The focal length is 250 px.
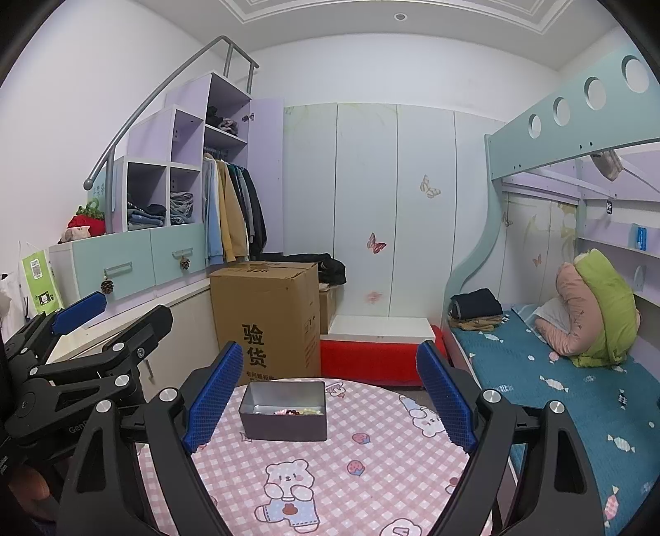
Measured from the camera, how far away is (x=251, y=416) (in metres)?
0.353

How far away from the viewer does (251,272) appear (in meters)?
1.096

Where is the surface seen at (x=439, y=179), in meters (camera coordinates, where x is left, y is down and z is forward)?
(-0.694, -0.624, 1.458)

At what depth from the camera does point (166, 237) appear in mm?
924

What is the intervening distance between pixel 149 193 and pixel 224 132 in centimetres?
60.6

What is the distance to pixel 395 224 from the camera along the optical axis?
1.579m

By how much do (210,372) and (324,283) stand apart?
1391 millimetres

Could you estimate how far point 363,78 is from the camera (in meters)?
1.375

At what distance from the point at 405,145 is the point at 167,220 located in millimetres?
1435

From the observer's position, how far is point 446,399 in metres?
0.085

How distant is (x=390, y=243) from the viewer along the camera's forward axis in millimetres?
1612

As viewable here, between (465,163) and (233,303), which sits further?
(465,163)

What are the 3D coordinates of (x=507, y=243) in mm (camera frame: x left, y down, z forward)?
(-1209, -226, 1441)

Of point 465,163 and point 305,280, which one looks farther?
point 465,163

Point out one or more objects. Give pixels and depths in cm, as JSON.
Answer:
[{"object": "tin", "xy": [284, 427], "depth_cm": 35.9}]

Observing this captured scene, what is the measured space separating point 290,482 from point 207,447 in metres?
0.160

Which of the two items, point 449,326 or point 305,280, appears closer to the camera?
point 305,280

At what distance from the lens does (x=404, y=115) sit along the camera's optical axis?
1397mm
